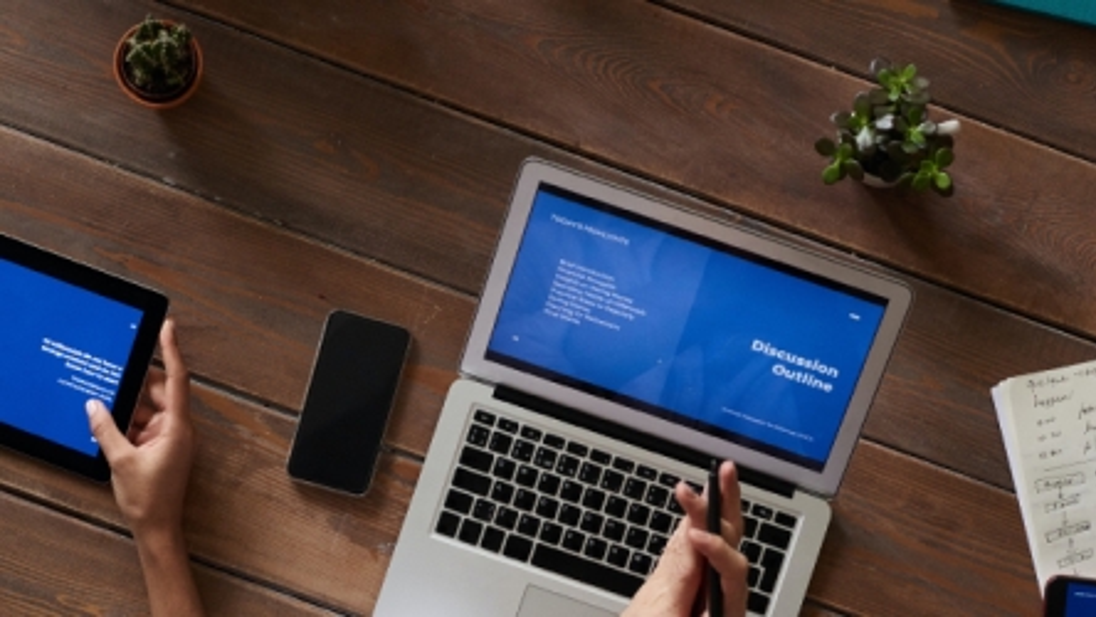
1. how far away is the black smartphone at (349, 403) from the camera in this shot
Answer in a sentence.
Its depth is about 4.7 feet.
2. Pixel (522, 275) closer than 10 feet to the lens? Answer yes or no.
Yes
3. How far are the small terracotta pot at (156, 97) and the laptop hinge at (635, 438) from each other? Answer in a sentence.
I'd say 1.6 feet.
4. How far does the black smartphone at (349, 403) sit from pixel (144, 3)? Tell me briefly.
Straight line: 1.2 feet.
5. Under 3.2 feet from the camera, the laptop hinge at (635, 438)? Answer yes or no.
No
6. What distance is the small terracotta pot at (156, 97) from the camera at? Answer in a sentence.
I'd say 4.7 feet.
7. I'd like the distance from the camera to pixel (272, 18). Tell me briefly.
Around 4.8 feet.
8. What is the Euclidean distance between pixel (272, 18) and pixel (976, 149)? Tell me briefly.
Somewhere around 1.9 feet.
